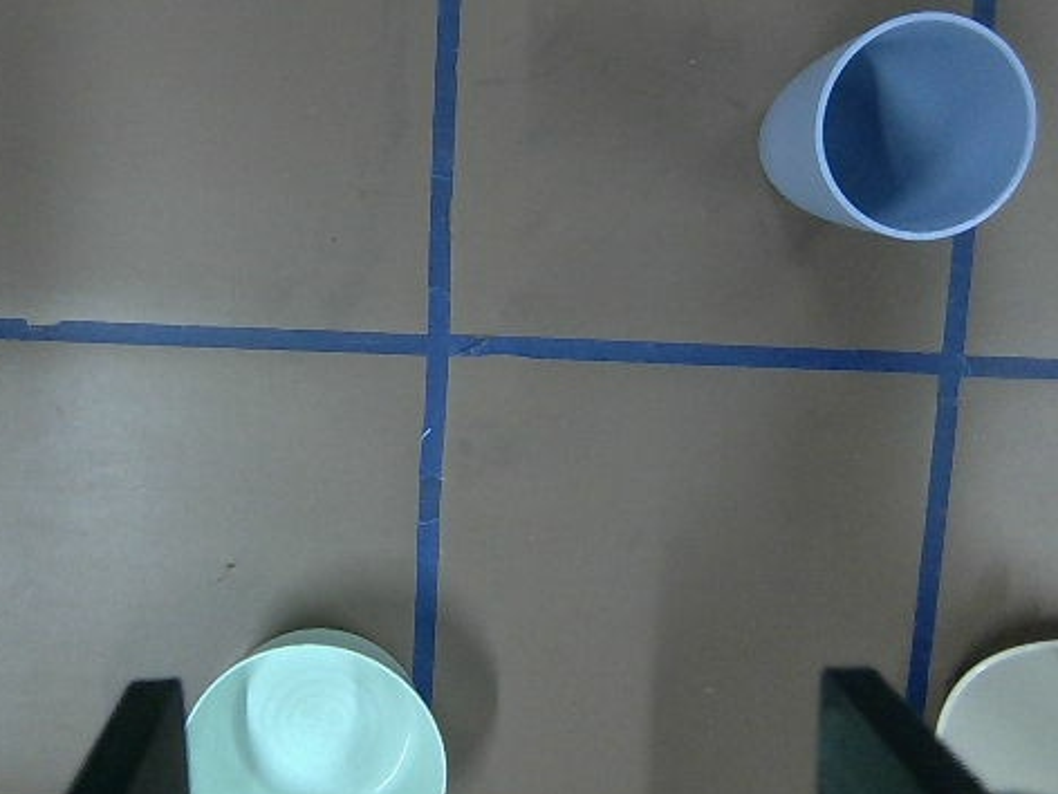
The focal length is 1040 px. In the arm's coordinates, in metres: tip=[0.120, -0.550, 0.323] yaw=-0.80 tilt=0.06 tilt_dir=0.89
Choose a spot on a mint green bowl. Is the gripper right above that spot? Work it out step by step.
Mint green bowl: at (317, 748)
Going straight down, the gripper lands at: (453, 410)
Error right in the image ≈ -0.069 m
Error up in the image ≈ -0.163 m
Image right, in the arm's axes = (cos(yaw), sin(yaw)) = (cos(-0.80), sin(-0.80)) = (0.697, -0.717)
Image up, in the arm's axes = (-sin(yaw), cos(yaw)) = (0.717, 0.697)
Move = error right × image right + error up × image up = -0.069 × (0.697, -0.717) + (-0.163) × (0.717, 0.697) = (-0.165, -0.064) m
Goal = tip + move = (0.120, -0.550) + (-0.165, -0.064) = (-0.045, -0.614) m
Length of the move = √((-0.165)² + (-0.064)²) = 0.177 m
Lined up (within 0.02 m)? 0.177 ≥ 0.02, so no
